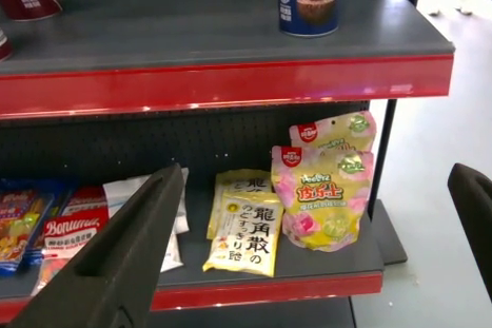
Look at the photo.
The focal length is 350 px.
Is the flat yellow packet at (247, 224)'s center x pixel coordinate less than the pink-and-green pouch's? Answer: yes
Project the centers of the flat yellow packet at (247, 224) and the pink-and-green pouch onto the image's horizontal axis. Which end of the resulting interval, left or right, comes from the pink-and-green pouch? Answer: right
